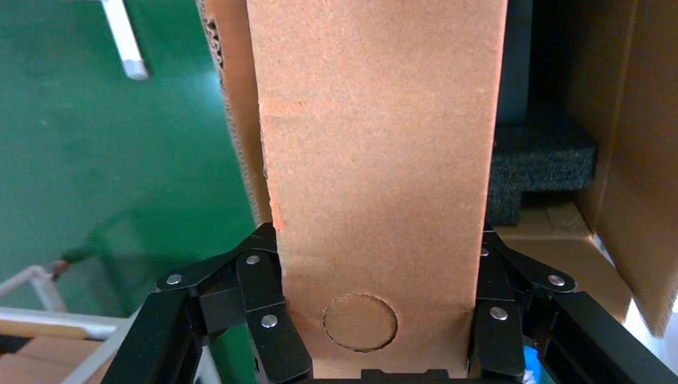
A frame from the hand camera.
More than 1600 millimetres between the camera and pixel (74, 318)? No
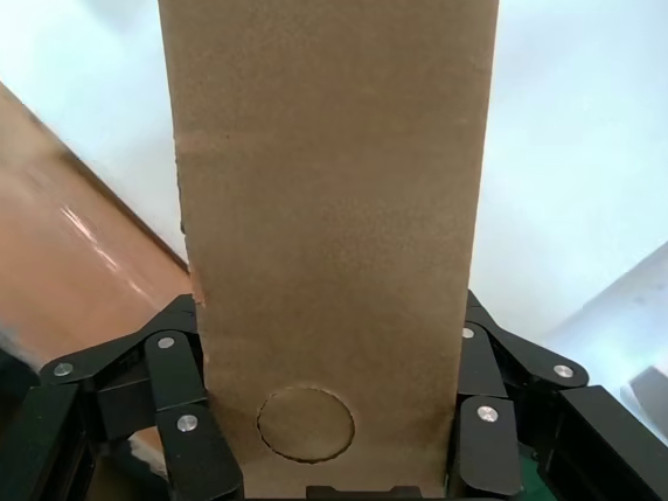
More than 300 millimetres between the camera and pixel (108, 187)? Yes
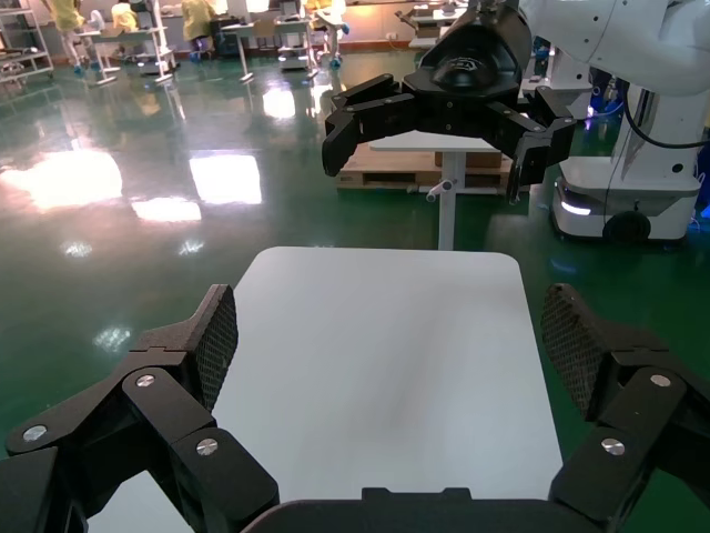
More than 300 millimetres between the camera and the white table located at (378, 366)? Yes
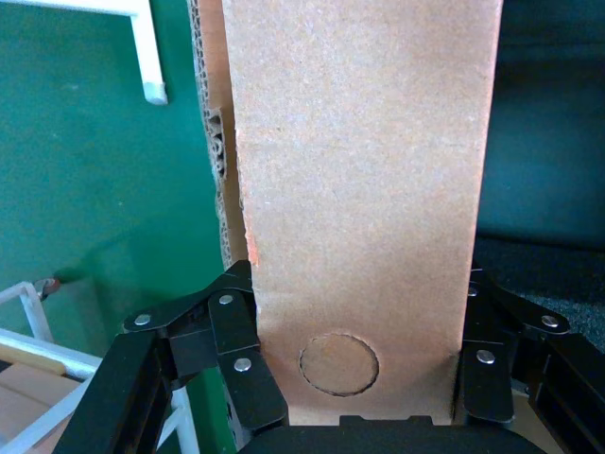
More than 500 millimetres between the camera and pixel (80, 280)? Yes
